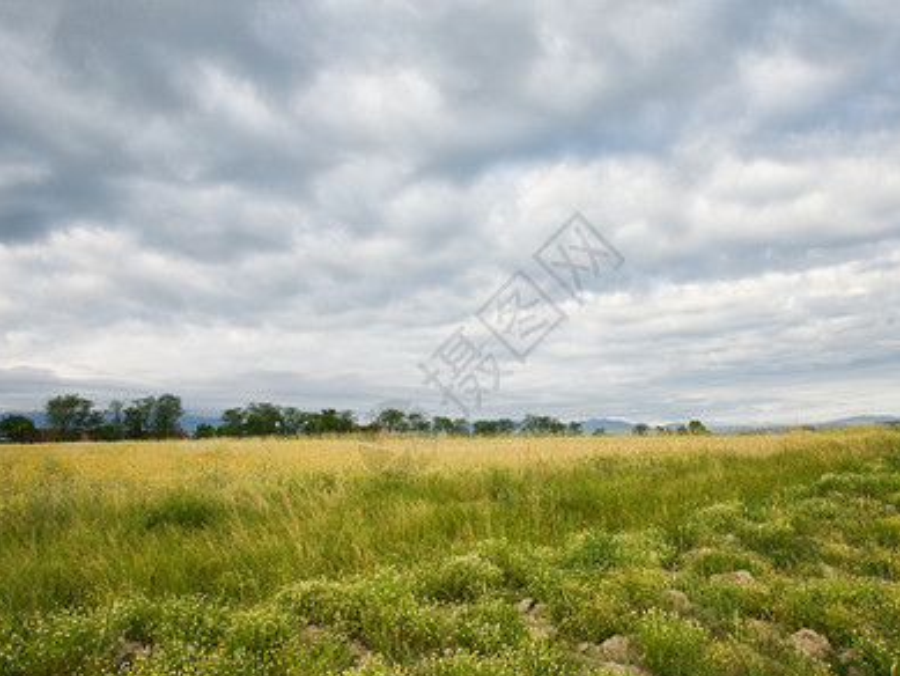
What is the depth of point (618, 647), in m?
3.975
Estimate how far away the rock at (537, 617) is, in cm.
441.0
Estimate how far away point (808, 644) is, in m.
3.955
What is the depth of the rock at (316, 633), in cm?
411.3
